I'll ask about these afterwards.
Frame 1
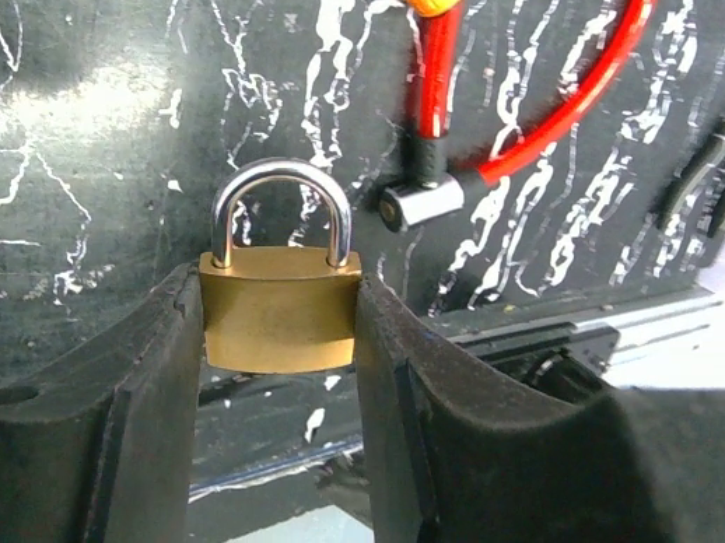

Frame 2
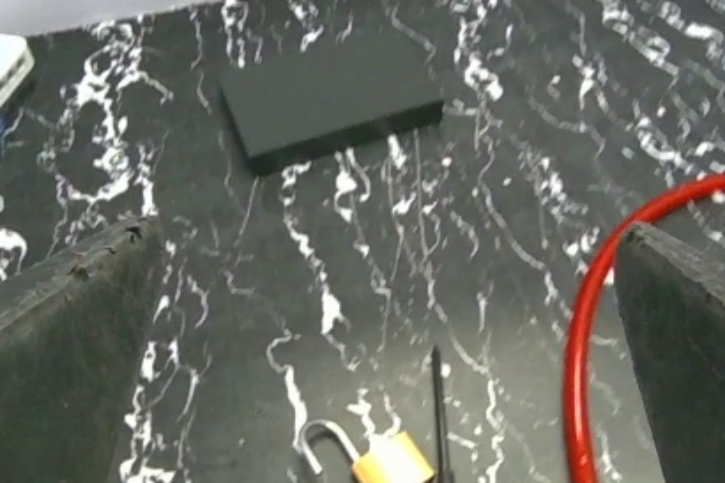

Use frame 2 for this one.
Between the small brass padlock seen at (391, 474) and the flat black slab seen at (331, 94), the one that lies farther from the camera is the flat black slab.
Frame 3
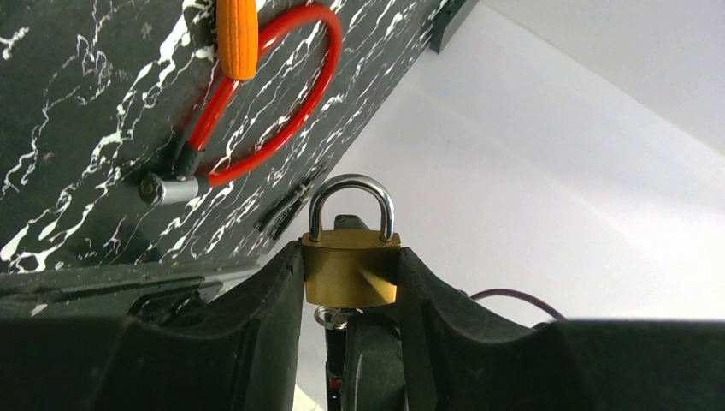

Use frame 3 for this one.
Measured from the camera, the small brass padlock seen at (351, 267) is 13.9 centimetres away.
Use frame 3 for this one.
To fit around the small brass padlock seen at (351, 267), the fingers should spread 3.7 centimetres.
